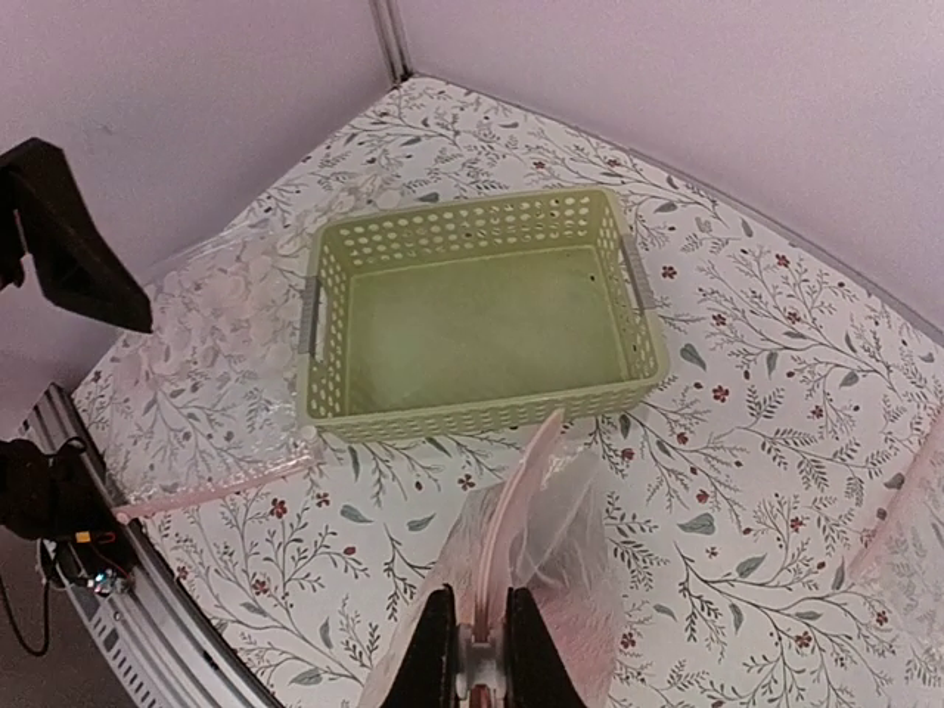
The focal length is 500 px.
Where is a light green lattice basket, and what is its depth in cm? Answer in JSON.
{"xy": [477, 316], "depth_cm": 49.8}
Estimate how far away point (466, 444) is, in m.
0.442
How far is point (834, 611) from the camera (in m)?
0.324
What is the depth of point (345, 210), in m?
0.578
